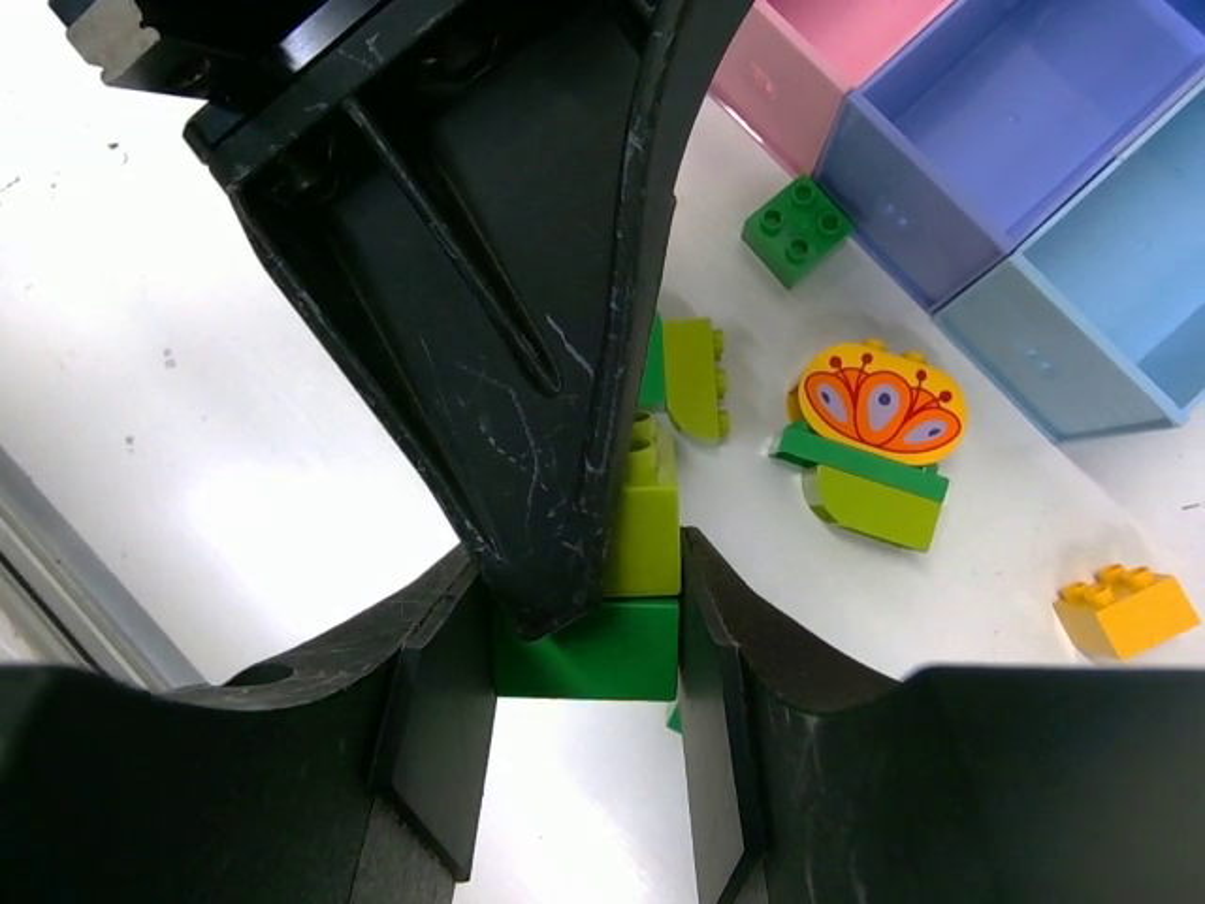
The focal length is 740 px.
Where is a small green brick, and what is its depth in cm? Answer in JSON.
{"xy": [797, 230], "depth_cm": 29.8}
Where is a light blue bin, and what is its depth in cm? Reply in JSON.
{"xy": [1085, 324], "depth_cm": 23.0}
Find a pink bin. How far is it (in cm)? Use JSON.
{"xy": [797, 55], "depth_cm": 24.9}
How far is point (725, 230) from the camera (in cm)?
31.8
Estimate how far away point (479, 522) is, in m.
0.11
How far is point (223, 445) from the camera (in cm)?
32.5
